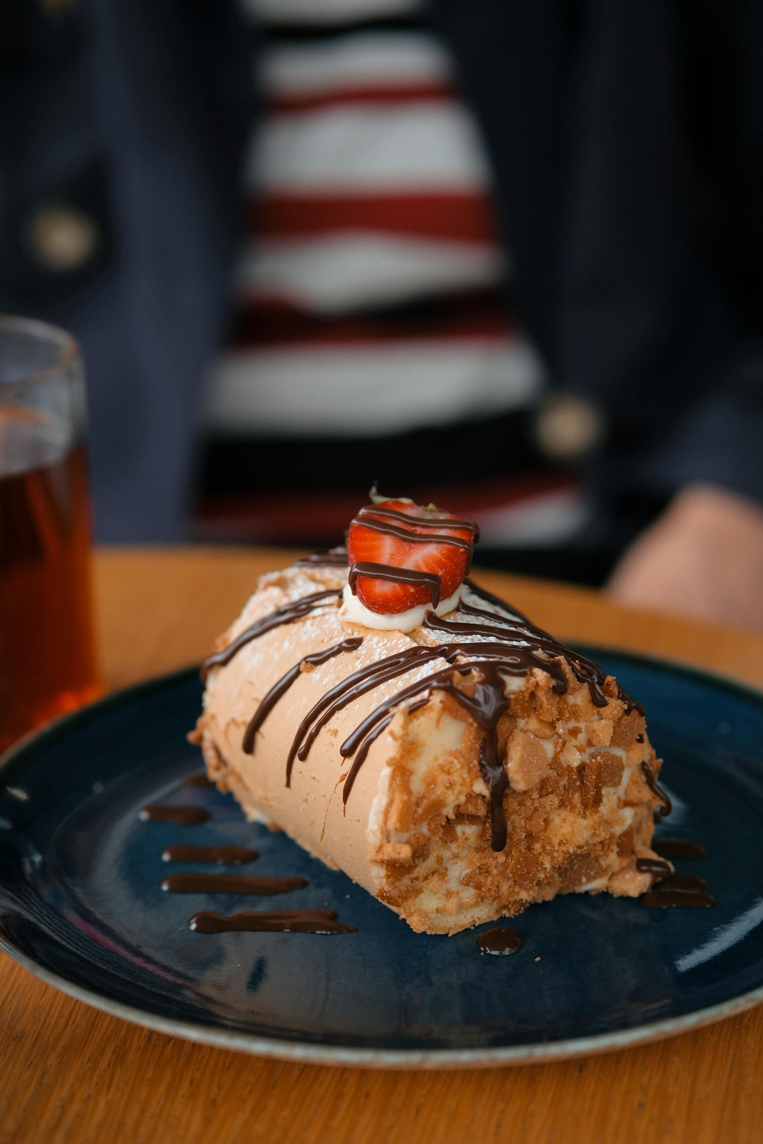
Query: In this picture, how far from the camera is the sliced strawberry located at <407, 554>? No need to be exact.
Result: ~15 inches
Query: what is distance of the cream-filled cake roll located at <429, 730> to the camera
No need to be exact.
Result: ~14 inches
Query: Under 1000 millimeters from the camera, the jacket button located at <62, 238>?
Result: yes
